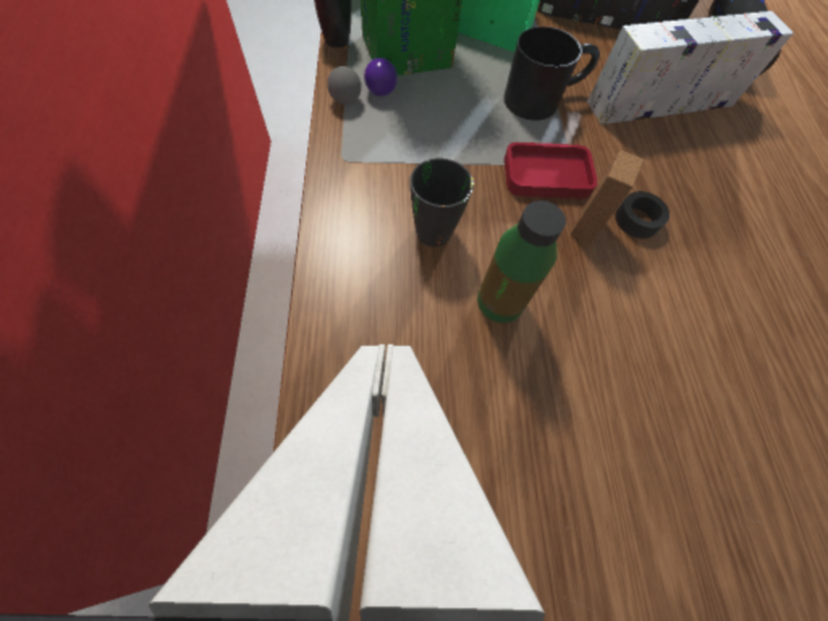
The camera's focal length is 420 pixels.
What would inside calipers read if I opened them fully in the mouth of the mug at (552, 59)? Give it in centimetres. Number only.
6.9
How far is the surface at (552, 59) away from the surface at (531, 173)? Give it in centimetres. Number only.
16.1
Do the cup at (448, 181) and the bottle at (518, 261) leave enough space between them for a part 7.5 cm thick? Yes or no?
No
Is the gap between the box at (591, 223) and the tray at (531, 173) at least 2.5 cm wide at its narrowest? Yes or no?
No
